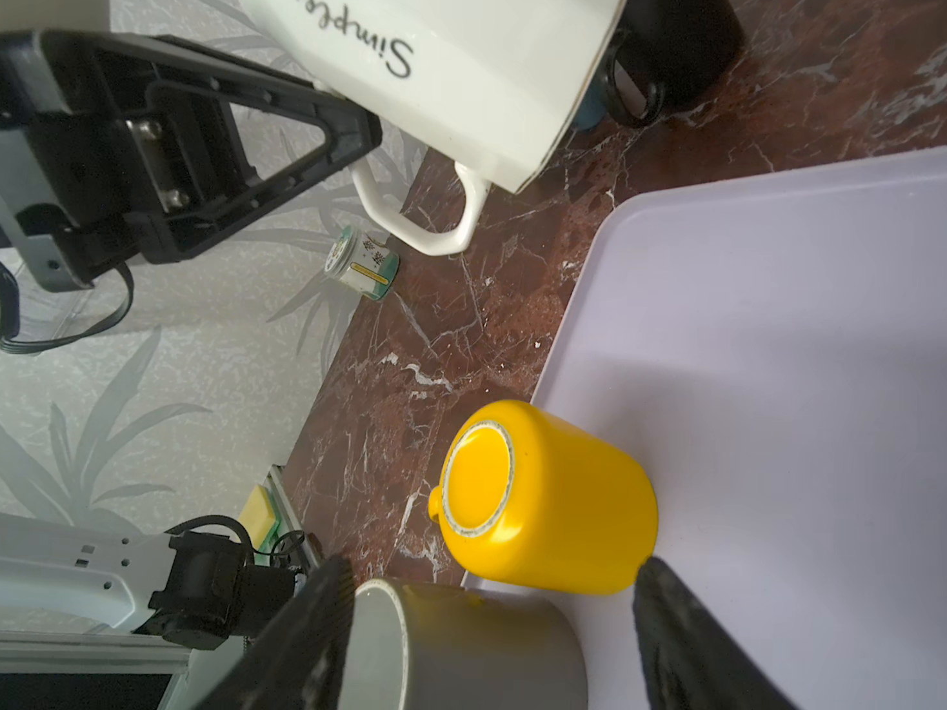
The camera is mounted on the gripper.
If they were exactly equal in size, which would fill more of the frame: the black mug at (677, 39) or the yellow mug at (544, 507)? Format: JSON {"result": "the yellow mug"}
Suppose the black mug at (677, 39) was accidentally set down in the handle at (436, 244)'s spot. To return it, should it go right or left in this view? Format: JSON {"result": "right"}
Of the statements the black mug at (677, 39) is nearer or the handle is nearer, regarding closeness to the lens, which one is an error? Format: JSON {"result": "the black mug is nearer"}
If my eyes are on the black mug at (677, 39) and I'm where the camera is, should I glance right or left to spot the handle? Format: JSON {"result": "left"}
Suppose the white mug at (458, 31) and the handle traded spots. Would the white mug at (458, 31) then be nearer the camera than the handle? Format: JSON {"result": "no"}
